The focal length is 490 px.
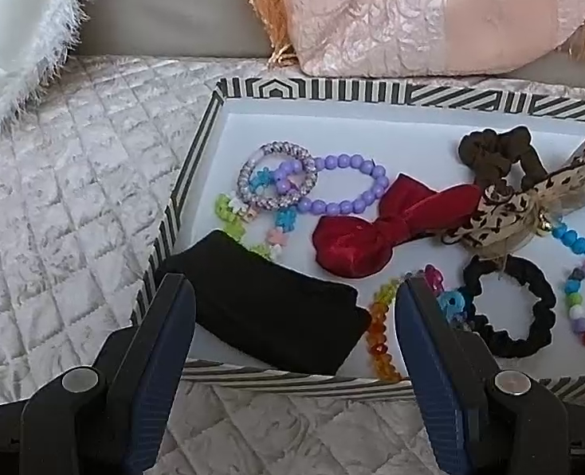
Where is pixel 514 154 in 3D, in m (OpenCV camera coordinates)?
(0.156, -0.055, 0.316)

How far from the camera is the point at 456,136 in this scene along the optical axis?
36.2 cm

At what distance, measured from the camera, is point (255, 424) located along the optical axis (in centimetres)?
24.2

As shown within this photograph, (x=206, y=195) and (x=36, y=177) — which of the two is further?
(x=36, y=177)

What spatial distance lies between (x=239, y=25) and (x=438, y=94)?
0.230 metres

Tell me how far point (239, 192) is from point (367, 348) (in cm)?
13.8

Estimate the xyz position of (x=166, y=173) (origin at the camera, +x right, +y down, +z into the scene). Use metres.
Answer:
(-0.095, -0.047, 0.361)

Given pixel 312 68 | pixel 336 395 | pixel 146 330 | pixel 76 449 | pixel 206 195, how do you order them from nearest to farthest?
pixel 76 449 → pixel 146 330 → pixel 336 395 → pixel 206 195 → pixel 312 68

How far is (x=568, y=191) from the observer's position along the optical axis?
293 mm

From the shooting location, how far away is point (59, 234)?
328 millimetres

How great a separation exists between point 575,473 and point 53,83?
1.735 ft

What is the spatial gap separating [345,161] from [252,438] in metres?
0.199

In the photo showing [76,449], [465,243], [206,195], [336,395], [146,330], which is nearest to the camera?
[76,449]

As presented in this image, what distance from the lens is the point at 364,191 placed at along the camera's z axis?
33.0 cm

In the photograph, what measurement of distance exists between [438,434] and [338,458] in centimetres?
16.2

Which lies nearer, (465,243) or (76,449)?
(76,449)

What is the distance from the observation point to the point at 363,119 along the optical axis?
0.377 meters

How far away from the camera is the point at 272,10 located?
1.363 feet

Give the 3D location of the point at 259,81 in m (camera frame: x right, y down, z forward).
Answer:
(-0.025, -0.119, 0.362)

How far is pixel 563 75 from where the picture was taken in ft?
1.314

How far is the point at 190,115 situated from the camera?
402 mm

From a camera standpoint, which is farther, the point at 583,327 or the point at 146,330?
the point at 583,327

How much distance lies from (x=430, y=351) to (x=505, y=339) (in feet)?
0.609
